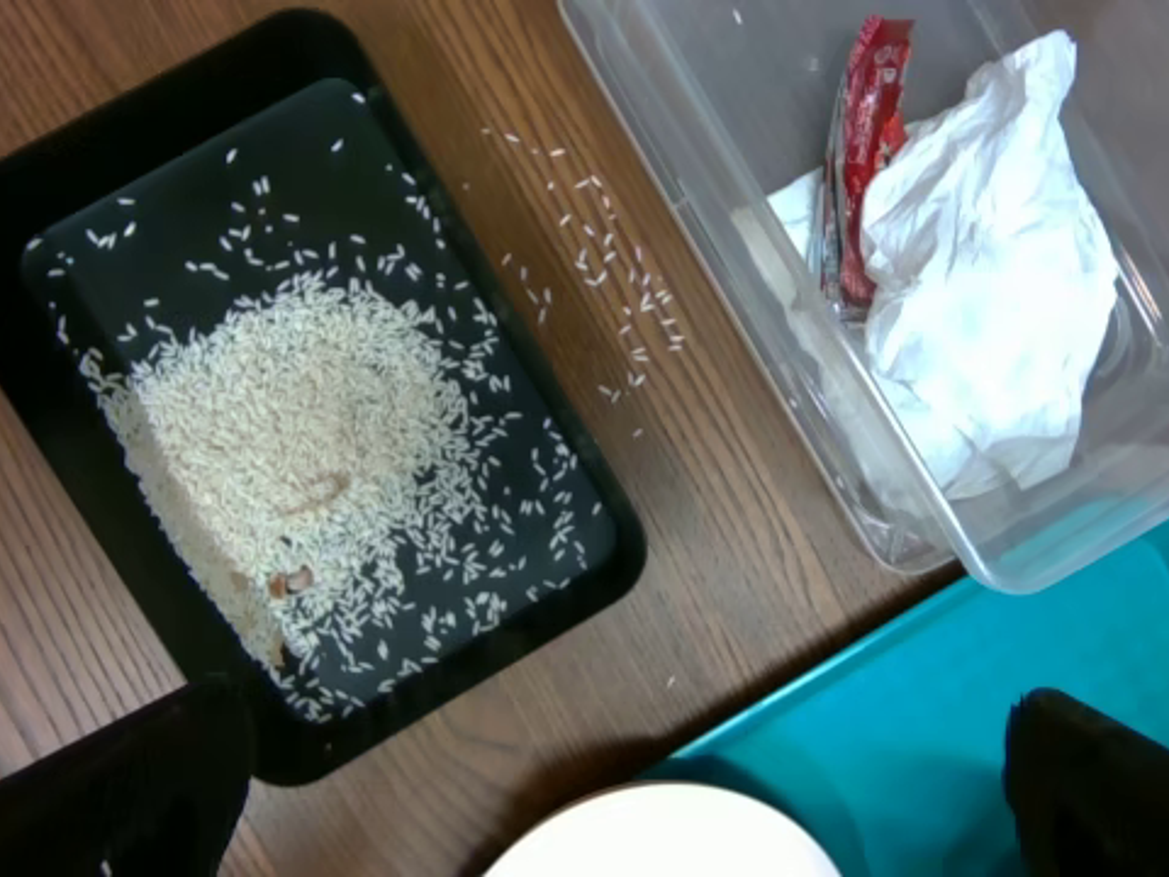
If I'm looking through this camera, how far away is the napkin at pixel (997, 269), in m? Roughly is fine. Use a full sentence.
Relative to the camera, the napkin at pixel (997, 269) sits at a depth of 0.33 metres.
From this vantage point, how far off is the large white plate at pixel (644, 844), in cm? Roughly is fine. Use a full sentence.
The large white plate at pixel (644, 844) appears at a camera distance of 35 centimetres.
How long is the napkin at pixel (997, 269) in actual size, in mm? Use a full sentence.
The longest measurement of the napkin at pixel (997, 269) is around 166 millimetres.
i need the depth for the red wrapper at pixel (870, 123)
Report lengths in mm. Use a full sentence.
The red wrapper at pixel (870, 123) is at a depth of 341 millimetres.
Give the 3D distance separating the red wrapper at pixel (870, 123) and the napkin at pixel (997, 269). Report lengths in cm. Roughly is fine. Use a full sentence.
The actual distance between the red wrapper at pixel (870, 123) and the napkin at pixel (997, 269) is close to 8 centimetres.
